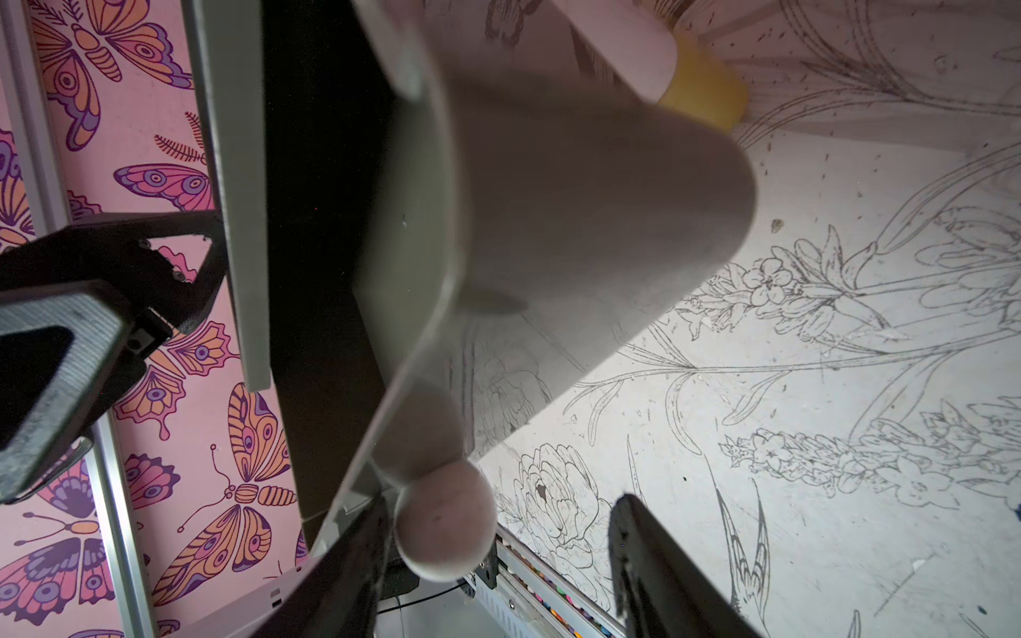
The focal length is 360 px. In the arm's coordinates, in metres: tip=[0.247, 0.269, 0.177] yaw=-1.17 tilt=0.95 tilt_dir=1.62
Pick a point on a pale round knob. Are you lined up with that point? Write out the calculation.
Pale round knob: at (466, 526)
Where the gripper would land if it went straight down: (504, 517)
Error right in the picture ≈ -0.001 m
Error up in the picture ≈ 0.004 m
Picture right, in the arm's axes = (cos(yaw), sin(yaw)) = (cos(-1.17), sin(-1.17)) = (0.390, -0.921)
Picture up, in the arm's axes = (-sin(yaw), cos(yaw)) = (0.921, 0.390)
Move = error right × picture right + error up × picture up = -0.001 × (0.390, -0.921) + 0.004 × (0.921, 0.390) = (0.003, 0.002) m
Target = tip + move = (0.247, 0.269) + (0.003, 0.002) = (0.250, 0.271) m
Length of the move = √(0.003² + 0.002²) = 0.004 m
Lined up (within 0.02 m)? 0.004 < 0.02, so yes
